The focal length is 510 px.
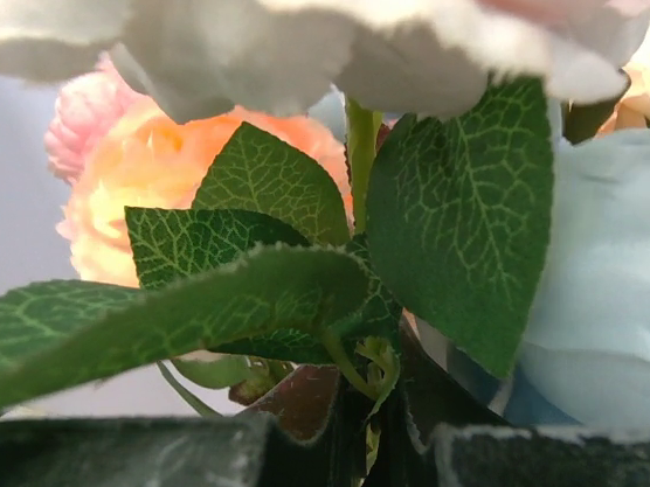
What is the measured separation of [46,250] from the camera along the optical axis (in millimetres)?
542

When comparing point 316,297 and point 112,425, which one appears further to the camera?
point 316,297

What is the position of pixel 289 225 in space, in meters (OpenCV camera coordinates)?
(-0.007, -0.004, 0.110)

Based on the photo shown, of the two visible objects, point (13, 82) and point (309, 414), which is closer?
point (309, 414)

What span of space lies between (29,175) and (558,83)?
541mm

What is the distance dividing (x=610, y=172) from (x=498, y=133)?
0.065 ft

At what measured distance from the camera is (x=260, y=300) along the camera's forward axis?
0.243 ft

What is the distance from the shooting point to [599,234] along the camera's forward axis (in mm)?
67

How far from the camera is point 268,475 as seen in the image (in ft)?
0.12

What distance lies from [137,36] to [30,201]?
523 mm

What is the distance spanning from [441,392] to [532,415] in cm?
1.5

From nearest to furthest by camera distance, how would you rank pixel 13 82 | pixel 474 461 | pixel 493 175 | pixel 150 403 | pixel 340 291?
pixel 474 461, pixel 493 175, pixel 340 291, pixel 13 82, pixel 150 403

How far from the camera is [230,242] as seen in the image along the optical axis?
0.10 metres

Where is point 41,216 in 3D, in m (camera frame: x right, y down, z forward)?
(-0.271, -0.026, 0.524)

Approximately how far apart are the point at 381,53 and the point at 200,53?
2.2 cm

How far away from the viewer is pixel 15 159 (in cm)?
50.5

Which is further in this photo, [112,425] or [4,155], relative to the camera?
[4,155]

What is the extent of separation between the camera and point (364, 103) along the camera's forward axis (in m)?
0.07

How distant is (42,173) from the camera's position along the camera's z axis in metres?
0.50

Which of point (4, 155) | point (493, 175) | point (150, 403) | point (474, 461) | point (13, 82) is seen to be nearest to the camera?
point (474, 461)

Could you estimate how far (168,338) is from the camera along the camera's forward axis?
0.07 metres

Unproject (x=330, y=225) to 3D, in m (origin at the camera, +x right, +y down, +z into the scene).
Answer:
(0.002, -0.004, 0.110)
